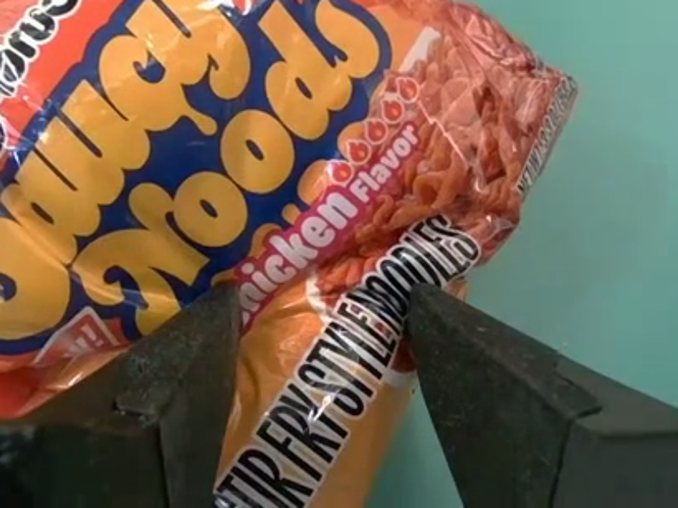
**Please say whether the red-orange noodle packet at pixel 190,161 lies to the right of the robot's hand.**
nope

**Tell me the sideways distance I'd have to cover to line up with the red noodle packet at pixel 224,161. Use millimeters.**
20 to the left

